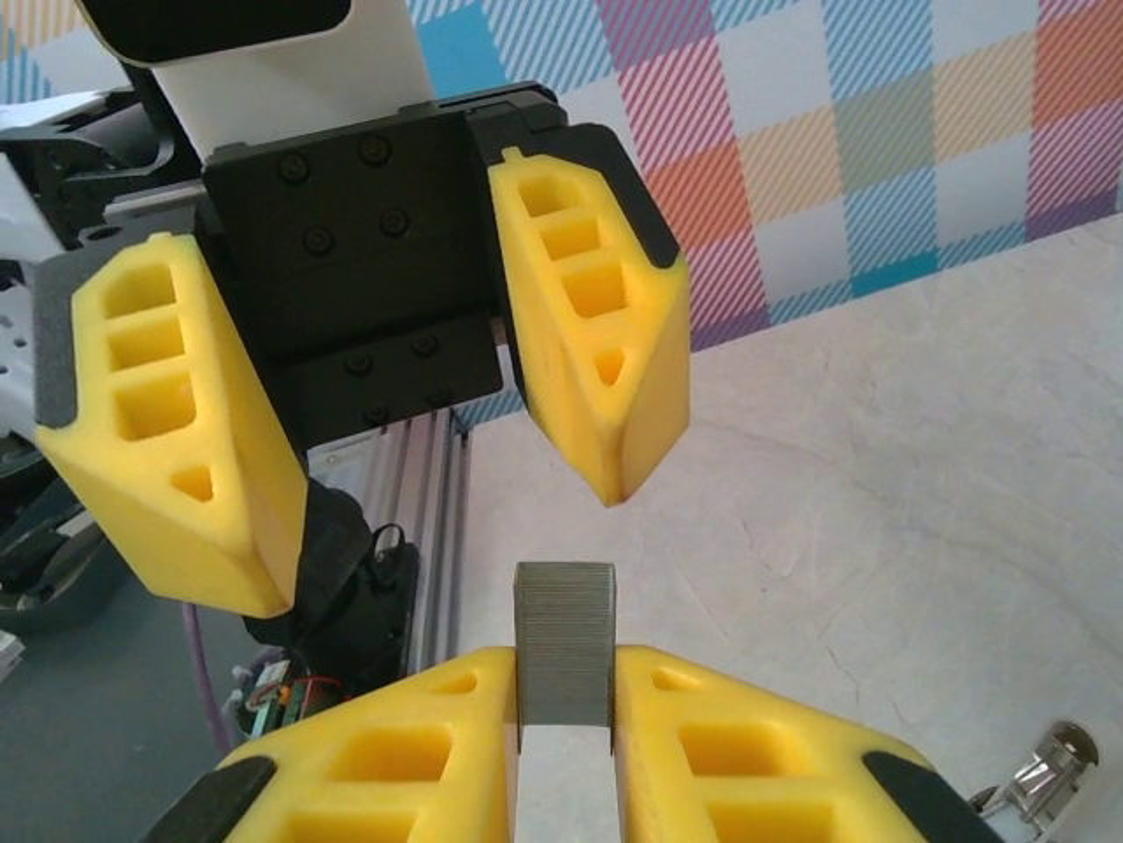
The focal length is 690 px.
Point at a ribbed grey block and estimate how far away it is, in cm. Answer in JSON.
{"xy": [564, 598], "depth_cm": 8.9}
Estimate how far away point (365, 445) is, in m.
0.740
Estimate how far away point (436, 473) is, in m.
0.656
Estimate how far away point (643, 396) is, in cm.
10.0
